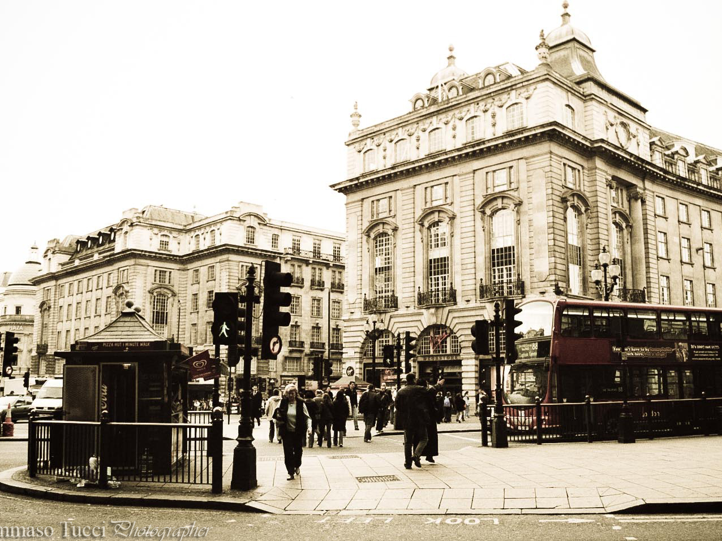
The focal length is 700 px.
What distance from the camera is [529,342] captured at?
22.4 meters

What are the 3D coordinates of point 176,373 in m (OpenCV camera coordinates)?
(-3.50, 1.95, 13.42)

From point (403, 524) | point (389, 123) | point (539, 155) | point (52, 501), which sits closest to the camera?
point (403, 524)

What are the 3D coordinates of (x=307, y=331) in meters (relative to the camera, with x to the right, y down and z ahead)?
(-5.33, 6.10, 70.37)

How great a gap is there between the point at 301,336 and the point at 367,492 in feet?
196

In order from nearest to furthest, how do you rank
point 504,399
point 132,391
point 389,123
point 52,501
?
point 52,501, point 132,391, point 504,399, point 389,123

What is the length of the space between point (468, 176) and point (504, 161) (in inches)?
101

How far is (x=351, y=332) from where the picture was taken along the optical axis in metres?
48.0

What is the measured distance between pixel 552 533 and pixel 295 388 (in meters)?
6.24

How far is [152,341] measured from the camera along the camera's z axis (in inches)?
481

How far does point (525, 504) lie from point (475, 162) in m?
35.2

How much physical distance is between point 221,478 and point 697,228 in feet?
163

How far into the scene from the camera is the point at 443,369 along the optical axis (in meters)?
42.8

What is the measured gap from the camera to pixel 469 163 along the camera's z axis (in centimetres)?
4297

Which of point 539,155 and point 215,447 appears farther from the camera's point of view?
point 539,155

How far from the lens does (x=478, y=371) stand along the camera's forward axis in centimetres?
4068

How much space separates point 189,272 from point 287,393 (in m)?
60.9

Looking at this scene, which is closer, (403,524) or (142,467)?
(403,524)

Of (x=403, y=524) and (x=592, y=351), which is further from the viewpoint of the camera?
(x=592, y=351)

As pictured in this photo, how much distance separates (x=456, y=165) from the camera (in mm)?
43577

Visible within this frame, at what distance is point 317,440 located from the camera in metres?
21.6

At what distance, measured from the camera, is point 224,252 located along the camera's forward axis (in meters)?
66.6

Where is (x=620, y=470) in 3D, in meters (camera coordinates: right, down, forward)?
(4.51, 3.47, 12.12)
